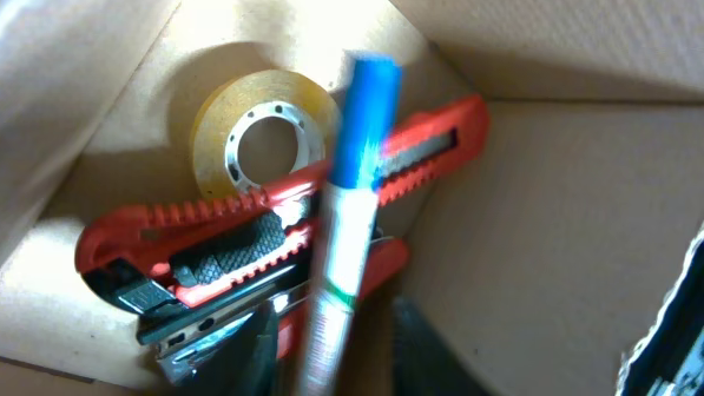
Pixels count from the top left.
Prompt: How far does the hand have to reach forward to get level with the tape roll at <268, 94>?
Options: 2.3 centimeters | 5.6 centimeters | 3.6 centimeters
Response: 5.6 centimeters

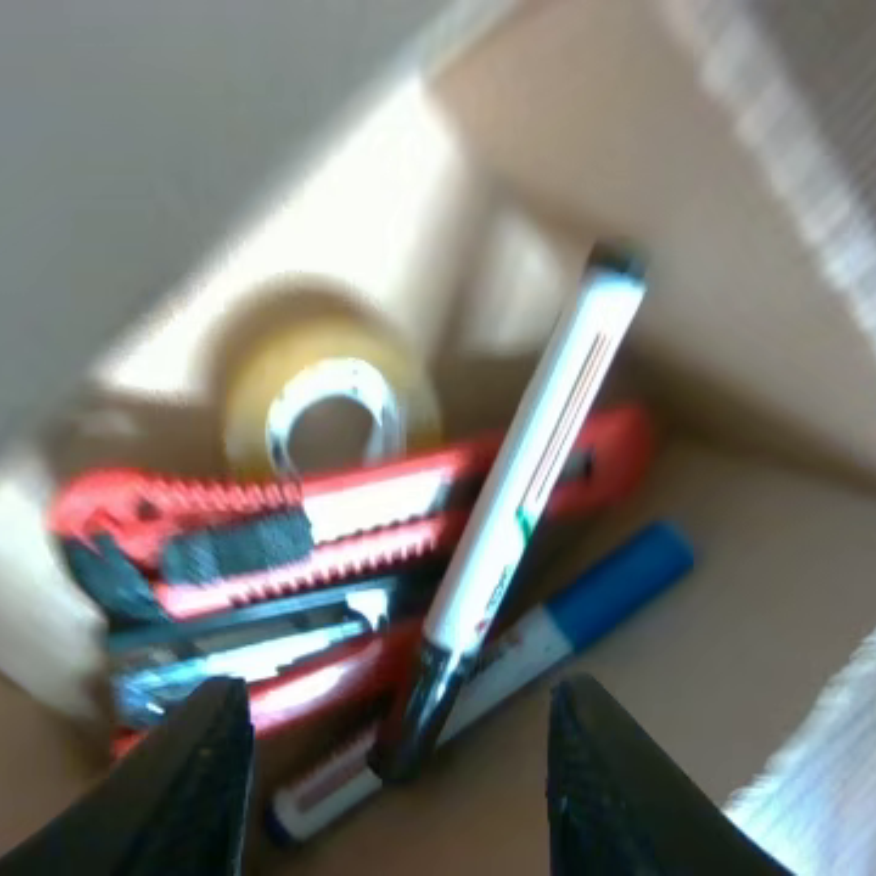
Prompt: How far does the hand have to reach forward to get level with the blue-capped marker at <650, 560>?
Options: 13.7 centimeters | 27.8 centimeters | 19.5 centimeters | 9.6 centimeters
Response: 9.6 centimeters

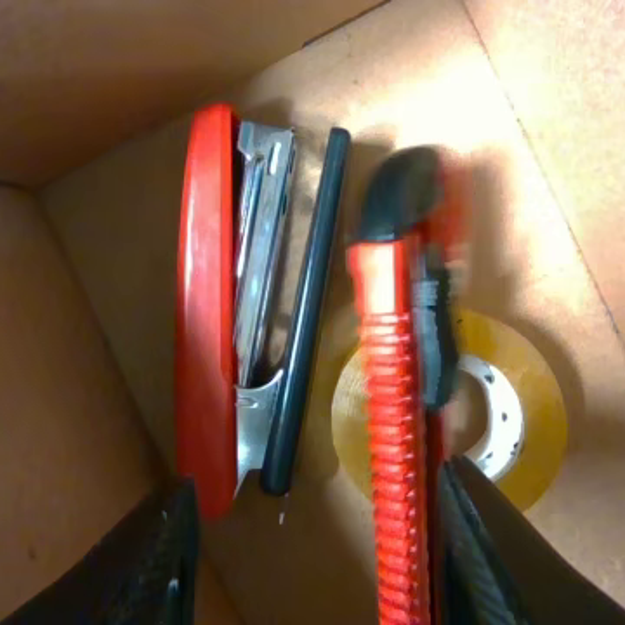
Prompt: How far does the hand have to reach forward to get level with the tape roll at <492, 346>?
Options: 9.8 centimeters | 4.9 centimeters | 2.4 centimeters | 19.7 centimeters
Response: 4.9 centimeters

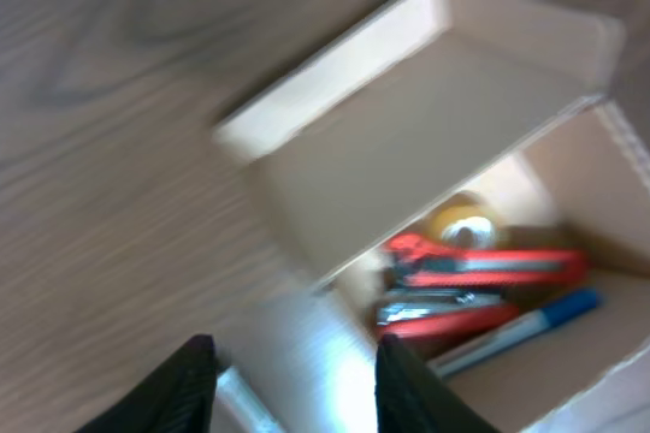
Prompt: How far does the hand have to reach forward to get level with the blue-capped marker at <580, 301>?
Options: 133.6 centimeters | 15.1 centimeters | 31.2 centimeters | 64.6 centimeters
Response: 15.1 centimeters

